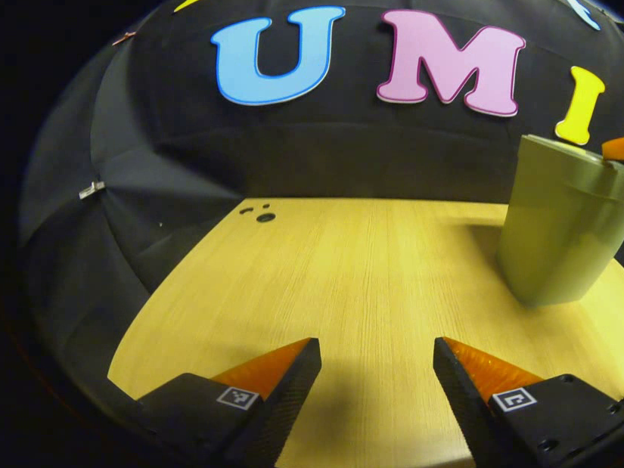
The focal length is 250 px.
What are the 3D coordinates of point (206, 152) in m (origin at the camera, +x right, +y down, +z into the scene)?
(-0.334, -0.269, 0.646)

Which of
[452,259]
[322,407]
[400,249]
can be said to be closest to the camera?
[322,407]

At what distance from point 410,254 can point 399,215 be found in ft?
0.62

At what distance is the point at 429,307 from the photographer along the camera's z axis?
33.6cm

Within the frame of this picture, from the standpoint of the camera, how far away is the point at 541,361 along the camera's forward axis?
0.18 metres

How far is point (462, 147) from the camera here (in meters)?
0.49

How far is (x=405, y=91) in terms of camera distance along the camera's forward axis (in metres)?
0.44

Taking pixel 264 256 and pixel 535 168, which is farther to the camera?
pixel 264 256

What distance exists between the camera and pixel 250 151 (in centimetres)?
63.1

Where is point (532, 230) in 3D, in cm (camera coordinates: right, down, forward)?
(34.0, -0.8, 26.4)

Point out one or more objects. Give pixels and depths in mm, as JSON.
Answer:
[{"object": "wooden table", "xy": [364, 274], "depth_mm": 433}, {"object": "pale green garbage bin", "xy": [565, 233], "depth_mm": 188}]

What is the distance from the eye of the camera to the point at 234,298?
1.356 feet

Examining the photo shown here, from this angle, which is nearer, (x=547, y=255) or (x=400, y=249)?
(x=547, y=255)

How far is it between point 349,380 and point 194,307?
1.005ft

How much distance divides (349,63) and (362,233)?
0.47 meters

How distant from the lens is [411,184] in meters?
0.61

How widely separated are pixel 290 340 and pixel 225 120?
61.2cm

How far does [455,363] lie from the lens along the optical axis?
0.10 m
